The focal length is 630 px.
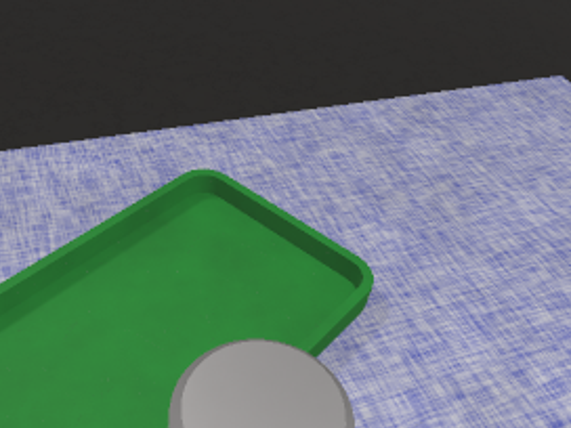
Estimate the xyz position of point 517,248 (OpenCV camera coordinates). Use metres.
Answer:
(0.176, 0.027, 0.487)

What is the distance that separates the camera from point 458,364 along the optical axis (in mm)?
395

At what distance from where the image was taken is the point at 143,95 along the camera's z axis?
2196 mm

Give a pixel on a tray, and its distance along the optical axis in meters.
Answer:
(108, 361), 0.355 meters

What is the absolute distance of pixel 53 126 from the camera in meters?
1.990

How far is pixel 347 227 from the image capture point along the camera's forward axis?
1.570ft

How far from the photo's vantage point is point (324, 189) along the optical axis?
50.9 cm

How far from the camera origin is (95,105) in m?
2.109

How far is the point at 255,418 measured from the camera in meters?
0.210

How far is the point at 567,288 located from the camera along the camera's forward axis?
0.462m

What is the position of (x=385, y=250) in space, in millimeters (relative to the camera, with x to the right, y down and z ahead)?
(73, 28, 465)

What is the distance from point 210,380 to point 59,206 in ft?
0.915
